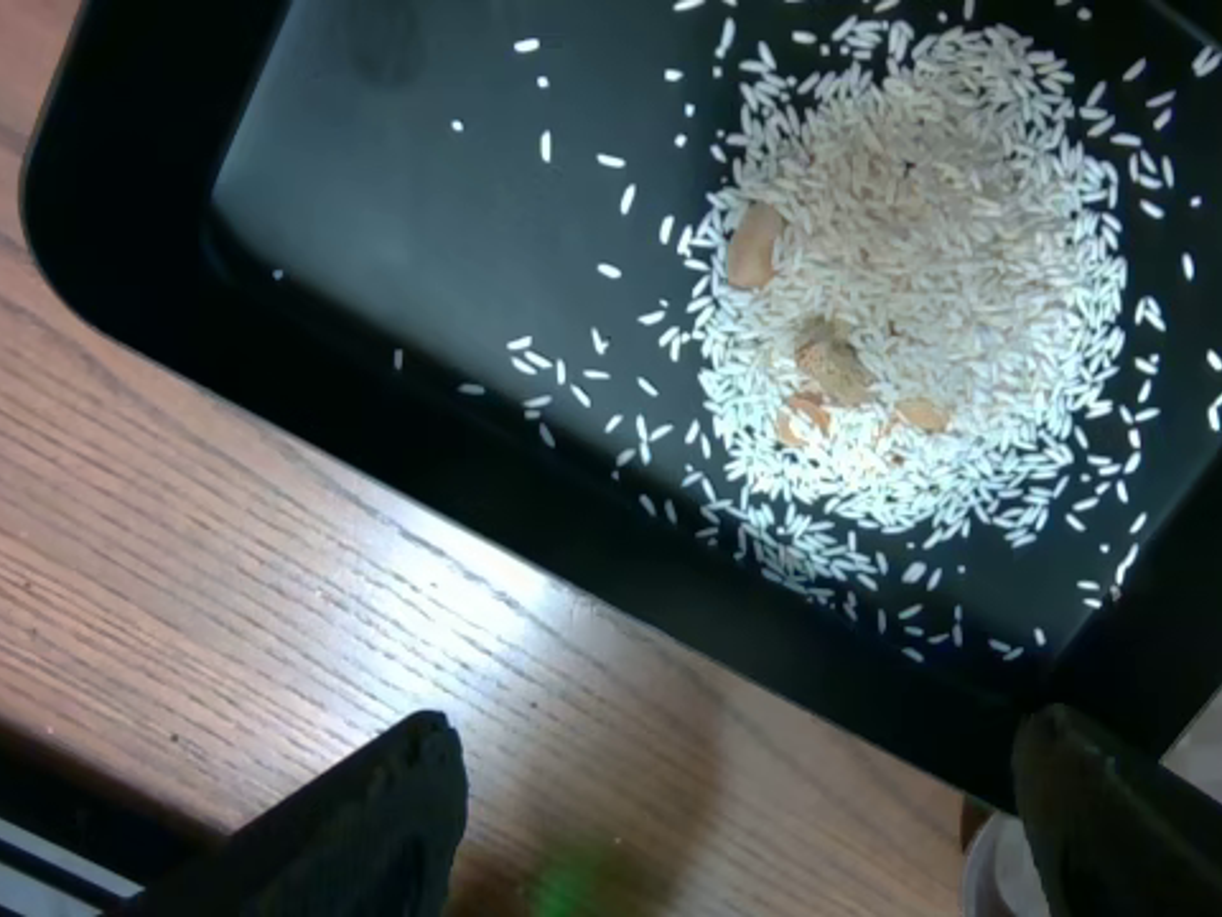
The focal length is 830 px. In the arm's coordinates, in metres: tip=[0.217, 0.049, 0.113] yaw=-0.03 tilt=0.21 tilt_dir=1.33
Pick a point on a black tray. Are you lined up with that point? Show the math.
Black tray: pixel (311, 243)
Spot straight below the gripper: (709, 475)
Gap right in the picture ≈ -0.095 m
Gap up in the picture ≈ 0.057 m
Picture right, in the arm's axes = (cos(yaw), sin(yaw)) = (cos(-0.03), sin(-0.03)) = (1.000, -0.030)
Picture up, in the arm's axes = (-sin(yaw), cos(yaw)) = (0.030, 1.000)
Move = gap right · picture right + gap up · picture up = -0.095 · (1.000, -0.030) + 0.057 · (0.030, 1.000) = (-0.093, 0.060) m
Goal = tip + move = (0.217, 0.049) + (-0.093, 0.060) = (0.124, 0.109) m
Distance to move = √((-0.093)² + 0.060²) = 0.111 m
Lined up (within 0.02 m)? 0.111 ≥ 0.02, so no
